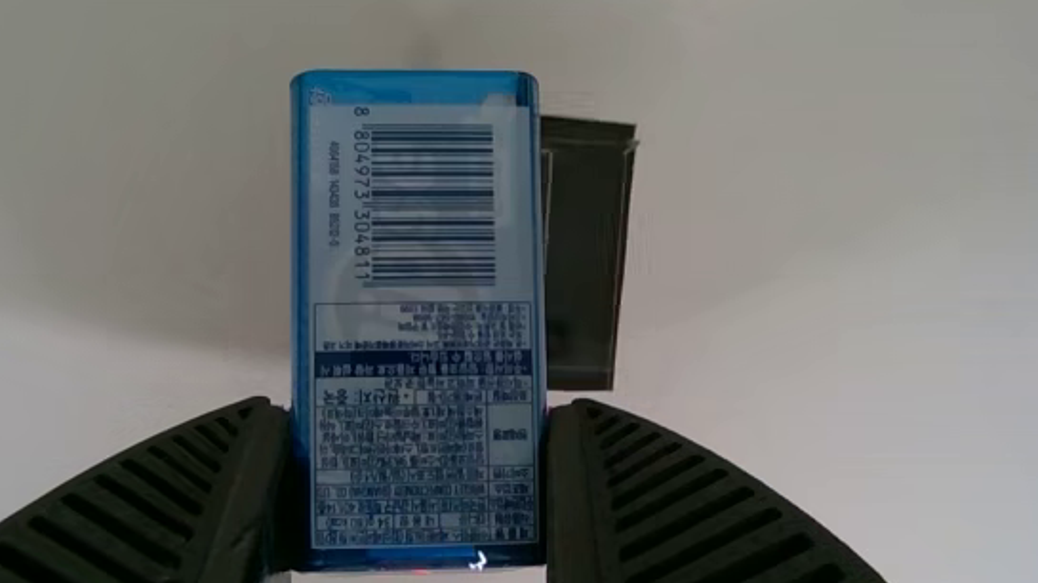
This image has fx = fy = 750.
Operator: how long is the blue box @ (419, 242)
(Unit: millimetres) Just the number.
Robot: 77
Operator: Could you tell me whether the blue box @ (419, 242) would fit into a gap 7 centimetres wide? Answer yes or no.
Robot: Yes.
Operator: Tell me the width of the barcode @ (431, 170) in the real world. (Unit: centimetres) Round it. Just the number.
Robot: 2
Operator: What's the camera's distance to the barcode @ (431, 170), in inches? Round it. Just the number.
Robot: 5
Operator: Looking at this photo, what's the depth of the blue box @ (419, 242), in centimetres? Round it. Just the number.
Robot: 12
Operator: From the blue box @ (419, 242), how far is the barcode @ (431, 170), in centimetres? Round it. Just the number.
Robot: 1
